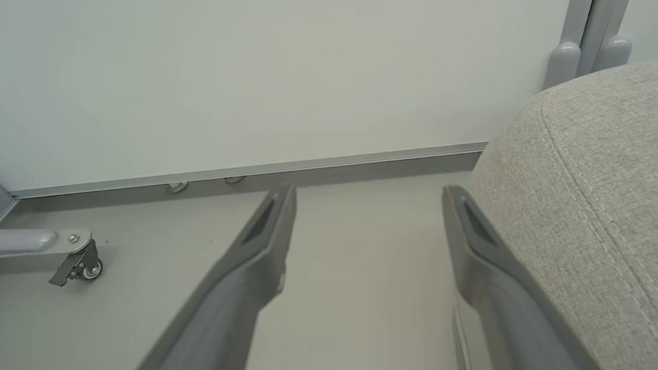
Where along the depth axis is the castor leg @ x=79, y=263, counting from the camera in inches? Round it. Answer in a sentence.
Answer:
It's roughly 23 inches from the lens.
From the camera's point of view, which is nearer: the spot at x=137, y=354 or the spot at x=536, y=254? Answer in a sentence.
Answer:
The spot at x=536, y=254 is nearer.
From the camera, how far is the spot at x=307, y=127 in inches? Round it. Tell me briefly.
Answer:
22 inches or so.
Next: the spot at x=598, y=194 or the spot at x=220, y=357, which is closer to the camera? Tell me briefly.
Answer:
The spot at x=220, y=357, by the look of it.
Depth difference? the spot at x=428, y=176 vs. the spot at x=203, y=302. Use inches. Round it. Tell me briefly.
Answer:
by 23 inches
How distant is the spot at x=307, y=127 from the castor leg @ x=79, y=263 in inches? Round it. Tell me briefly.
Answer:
Roughly 16 inches.
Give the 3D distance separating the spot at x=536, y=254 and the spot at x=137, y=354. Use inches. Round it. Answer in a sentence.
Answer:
They're about 21 inches apart.
